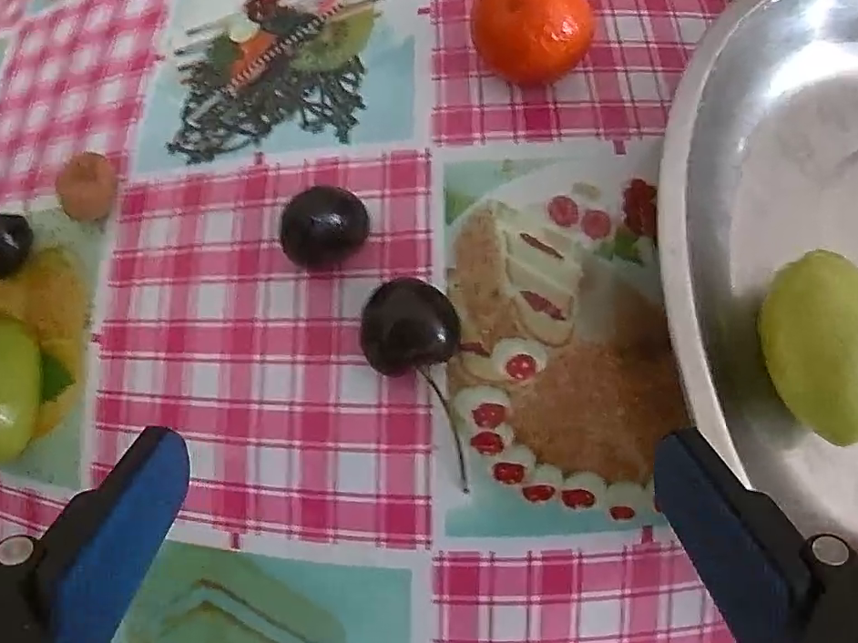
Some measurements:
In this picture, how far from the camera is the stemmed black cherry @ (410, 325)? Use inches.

5.8

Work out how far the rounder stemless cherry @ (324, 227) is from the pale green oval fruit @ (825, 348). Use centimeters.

14.0

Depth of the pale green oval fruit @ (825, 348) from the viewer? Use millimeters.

112

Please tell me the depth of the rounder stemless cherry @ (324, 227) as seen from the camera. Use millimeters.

157

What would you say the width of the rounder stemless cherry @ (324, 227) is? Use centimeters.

2.7

